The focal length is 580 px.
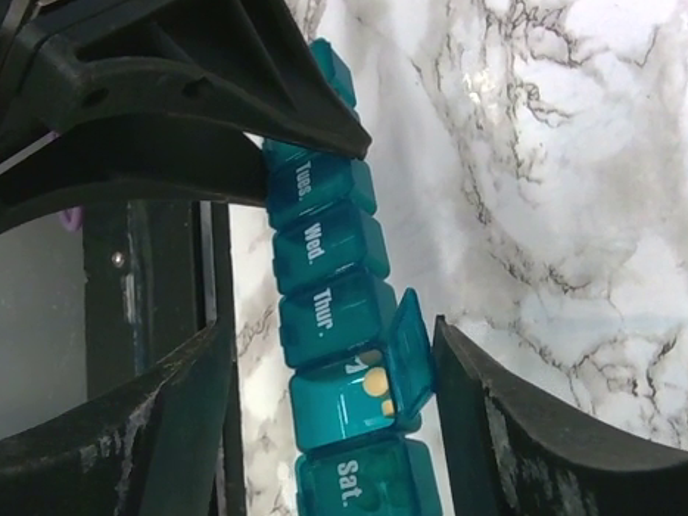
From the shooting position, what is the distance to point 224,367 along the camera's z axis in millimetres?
140

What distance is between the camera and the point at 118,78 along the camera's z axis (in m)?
0.141

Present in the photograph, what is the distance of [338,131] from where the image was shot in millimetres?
215

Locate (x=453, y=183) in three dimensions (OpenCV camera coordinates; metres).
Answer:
(0.055, -0.038, 0.293)

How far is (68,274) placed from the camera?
0.475 meters

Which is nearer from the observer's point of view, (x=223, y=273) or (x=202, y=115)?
(x=202, y=115)

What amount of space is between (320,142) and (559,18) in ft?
0.470

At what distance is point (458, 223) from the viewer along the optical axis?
0.950 feet

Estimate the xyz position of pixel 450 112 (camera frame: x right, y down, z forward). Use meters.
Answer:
(0.055, -0.075, 0.297)

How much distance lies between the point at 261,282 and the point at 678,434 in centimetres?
23.5

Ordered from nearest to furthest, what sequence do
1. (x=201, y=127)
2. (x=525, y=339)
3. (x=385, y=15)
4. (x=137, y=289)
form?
(x=201, y=127)
(x=525, y=339)
(x=385, y=15)
(x=137, y=289)

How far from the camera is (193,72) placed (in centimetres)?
16.2

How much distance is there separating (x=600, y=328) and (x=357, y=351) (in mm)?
123

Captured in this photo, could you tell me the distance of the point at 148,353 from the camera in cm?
41.6

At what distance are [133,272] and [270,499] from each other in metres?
0.193

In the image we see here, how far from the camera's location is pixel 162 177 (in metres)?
0.210

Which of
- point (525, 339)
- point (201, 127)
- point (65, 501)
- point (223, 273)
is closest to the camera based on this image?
point (65, 501)

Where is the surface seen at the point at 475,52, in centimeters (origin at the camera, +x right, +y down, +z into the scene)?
(6.6, -10.4, 29.1)

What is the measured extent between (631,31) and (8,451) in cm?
27.4

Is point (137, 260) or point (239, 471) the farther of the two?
point (137, 260)

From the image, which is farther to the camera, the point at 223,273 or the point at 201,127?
the point at 223,273

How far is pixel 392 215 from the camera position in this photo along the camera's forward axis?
0.311 meters
